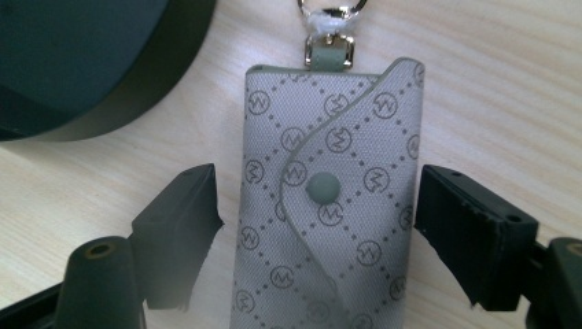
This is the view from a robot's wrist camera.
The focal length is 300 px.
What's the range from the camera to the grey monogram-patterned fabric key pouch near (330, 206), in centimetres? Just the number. 9.7
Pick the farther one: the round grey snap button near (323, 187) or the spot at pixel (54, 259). spot at pixel (54, 259)
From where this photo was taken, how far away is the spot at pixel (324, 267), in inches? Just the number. 3.8
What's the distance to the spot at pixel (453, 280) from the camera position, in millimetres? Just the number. 122
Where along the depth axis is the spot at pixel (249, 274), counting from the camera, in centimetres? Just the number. 10.9
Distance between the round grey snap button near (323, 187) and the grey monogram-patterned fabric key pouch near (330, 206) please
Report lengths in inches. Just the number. 0.3
